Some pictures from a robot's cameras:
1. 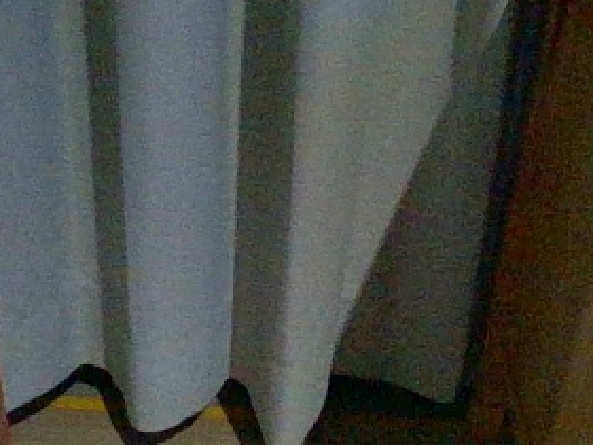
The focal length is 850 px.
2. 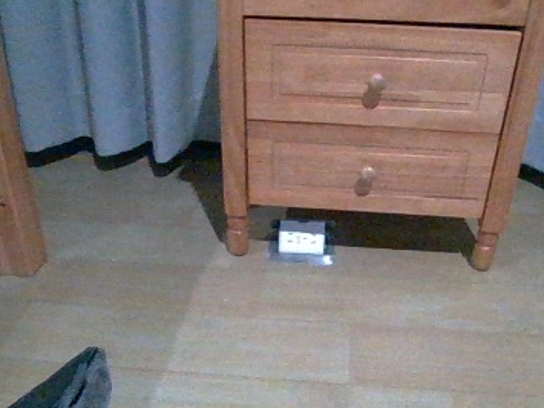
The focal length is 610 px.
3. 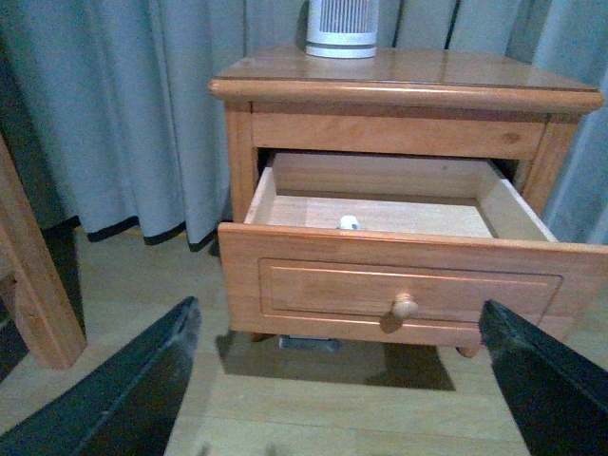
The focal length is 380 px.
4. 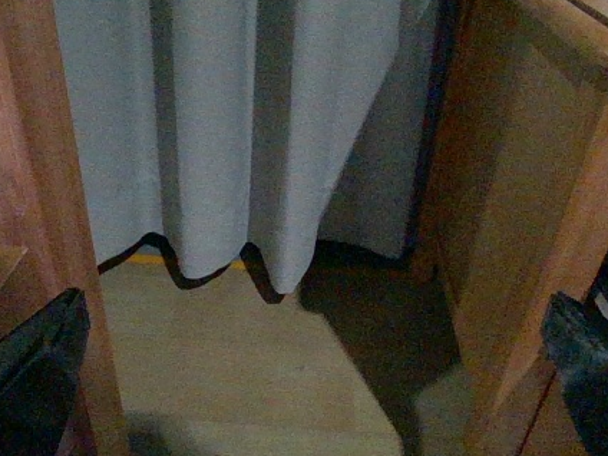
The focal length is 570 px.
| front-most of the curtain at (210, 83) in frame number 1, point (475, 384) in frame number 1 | curtain at (210, 83) in frame number 1 |
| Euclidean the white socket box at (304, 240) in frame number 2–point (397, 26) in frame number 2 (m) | 0.389 |
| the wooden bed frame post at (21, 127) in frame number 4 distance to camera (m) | 0.282 |
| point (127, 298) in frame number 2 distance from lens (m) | 0.951 |
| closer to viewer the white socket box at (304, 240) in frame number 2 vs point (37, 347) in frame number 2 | point (37, 347) in frame number 2 |
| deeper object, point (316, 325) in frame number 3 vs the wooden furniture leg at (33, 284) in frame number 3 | wooden furniture leg at (33, 284) in frame number 3 |
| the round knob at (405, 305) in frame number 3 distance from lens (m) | 0.380 |
